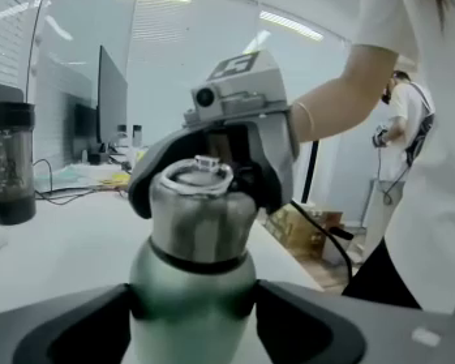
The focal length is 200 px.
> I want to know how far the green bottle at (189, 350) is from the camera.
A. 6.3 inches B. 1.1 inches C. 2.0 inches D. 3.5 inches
D
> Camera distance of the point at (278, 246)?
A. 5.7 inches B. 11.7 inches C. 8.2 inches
B
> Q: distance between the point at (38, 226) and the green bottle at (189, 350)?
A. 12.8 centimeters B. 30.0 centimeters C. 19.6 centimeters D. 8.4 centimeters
B
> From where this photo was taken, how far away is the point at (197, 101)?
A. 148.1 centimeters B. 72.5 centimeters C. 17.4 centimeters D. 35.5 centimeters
C
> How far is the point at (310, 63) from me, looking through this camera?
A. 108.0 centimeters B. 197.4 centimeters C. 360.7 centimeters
B
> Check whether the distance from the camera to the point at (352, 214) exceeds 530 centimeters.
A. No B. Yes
A
